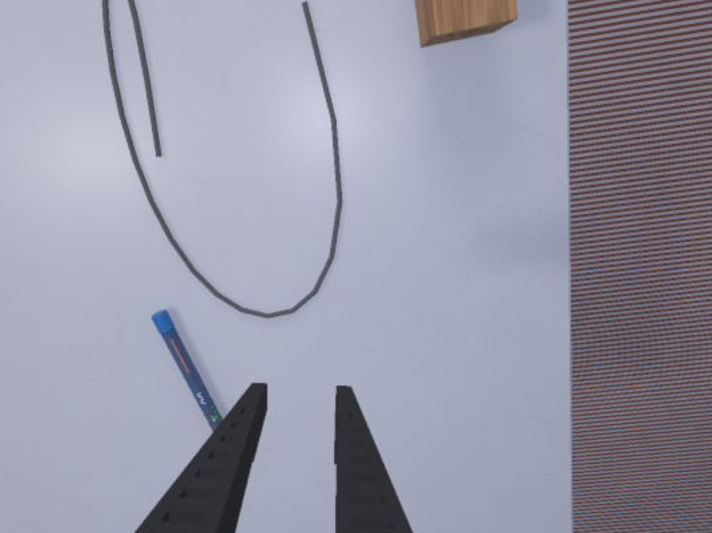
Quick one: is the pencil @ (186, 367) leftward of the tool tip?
Yes.
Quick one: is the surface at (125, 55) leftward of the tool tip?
Yes.
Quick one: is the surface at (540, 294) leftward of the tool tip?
No.
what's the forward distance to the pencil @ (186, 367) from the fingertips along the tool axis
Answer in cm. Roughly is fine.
Around 13cm to go.
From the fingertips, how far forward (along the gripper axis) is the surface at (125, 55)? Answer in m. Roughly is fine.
0.14m or so.
